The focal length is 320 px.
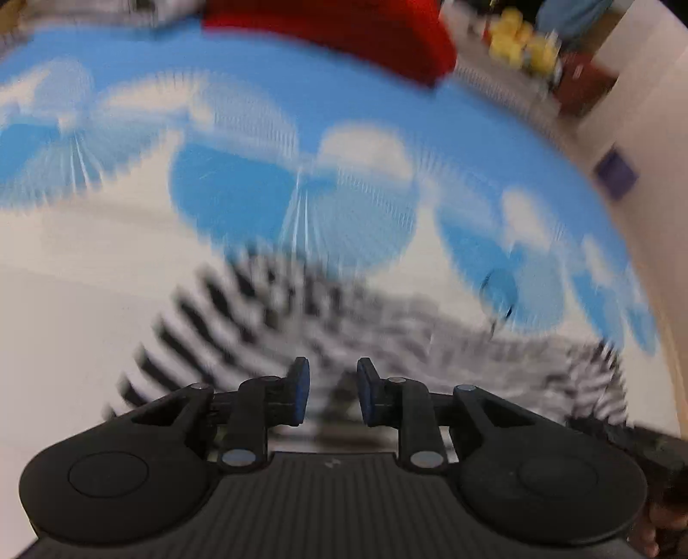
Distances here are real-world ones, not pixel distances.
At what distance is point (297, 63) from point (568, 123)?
1389mm

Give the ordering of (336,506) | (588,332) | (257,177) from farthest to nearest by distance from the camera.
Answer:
(588,332) → (257,177) → (336,506)

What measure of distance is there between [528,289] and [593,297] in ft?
0.79

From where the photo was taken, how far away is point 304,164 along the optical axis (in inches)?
12.82

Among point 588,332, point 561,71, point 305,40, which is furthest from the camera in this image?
point 561,71

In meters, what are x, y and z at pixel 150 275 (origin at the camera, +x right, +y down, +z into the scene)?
(-0.133, -0.010, 0.202)

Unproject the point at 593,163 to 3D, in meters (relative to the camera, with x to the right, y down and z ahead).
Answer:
(1.218, -0.594, 1.058)

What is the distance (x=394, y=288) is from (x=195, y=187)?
201 mm

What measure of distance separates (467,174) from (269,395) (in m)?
0.49

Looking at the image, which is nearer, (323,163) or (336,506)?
(336,506)

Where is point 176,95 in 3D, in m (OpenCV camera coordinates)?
(-0.205, -0.248, 0.319)

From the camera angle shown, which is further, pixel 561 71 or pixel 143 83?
pixel 561 71

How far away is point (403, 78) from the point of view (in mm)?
617

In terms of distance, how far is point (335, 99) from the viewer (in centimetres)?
44.3

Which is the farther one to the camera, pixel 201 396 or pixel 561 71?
pixel 561 71

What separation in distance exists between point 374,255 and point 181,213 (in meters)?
0.17

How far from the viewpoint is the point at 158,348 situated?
181 mm

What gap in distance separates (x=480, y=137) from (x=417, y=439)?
0.72 m

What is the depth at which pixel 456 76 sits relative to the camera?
0.88 m

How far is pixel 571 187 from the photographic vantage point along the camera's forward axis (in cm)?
76.3

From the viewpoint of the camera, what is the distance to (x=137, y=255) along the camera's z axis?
0.673 feet

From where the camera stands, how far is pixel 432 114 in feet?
1.85

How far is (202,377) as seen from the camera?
183 mm
